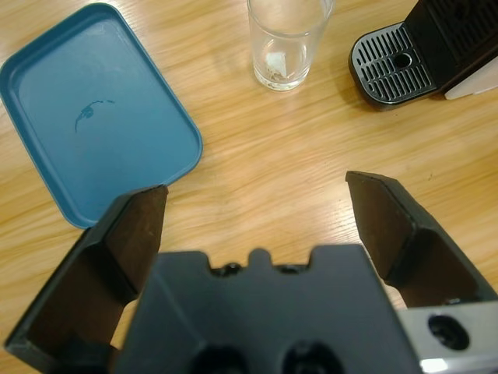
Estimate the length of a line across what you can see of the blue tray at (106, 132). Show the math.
Actual size ~ 17.1 cm
Edge pixels: (32, 158), (159, 73)
Size in the image = sqrt((159 - 32)**2 + (158 - 73)**2) = 153 px
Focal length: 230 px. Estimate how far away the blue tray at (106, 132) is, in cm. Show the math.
Depth = focal length * actual size / size in the image = 230 * 17.1 / 153 = 25.7 cm
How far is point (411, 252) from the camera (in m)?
0.076
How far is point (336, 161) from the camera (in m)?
0.259
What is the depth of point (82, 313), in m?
0.066
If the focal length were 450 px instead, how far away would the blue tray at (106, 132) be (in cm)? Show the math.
Depth = focal length * actual size / size in the image = 450 * 17.1 / 153 = 50.3 cm
